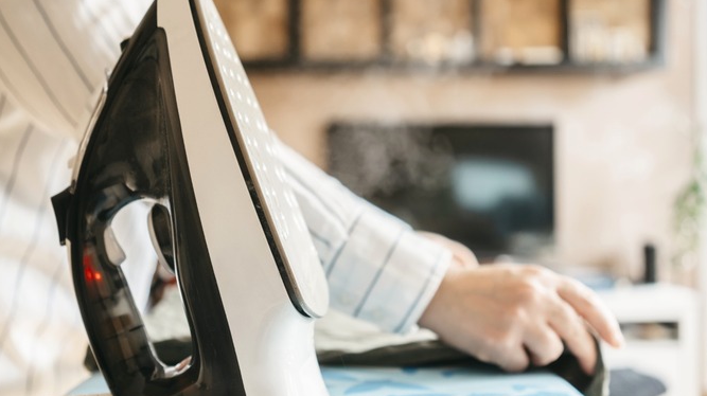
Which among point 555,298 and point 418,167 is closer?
point 555,298

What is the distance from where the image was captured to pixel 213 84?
0.31 m

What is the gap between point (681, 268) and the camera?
2.80 metres

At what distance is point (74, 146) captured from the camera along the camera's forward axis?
0.51 m

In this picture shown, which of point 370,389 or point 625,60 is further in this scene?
point 625,60

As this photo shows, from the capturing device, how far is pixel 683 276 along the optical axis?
285 cm

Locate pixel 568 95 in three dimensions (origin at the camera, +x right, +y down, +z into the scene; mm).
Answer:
(848, -404, 2801)

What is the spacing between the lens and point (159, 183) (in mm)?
331

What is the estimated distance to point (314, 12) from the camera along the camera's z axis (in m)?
2.63

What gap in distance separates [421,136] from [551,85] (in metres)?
0.57

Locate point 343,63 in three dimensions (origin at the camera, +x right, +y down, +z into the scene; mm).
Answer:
(-35, -500, 2607)

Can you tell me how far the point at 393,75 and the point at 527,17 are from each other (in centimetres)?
55

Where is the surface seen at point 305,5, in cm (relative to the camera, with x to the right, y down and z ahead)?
(-18, -72, 263)

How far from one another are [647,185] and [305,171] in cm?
266

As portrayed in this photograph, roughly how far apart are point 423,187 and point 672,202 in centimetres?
101

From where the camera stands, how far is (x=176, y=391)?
13.6 inches

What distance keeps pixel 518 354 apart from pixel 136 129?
264mm

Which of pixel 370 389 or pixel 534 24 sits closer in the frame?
pixel 370 389

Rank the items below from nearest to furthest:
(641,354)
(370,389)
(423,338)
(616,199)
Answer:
(370,389) < (423,338) < (641,354) < (616,199)

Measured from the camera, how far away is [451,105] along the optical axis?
2.76 metres

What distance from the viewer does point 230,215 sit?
1.03 feet

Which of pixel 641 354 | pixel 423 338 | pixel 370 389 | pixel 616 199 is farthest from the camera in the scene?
pixel 616 199

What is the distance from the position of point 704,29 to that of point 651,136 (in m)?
0.47
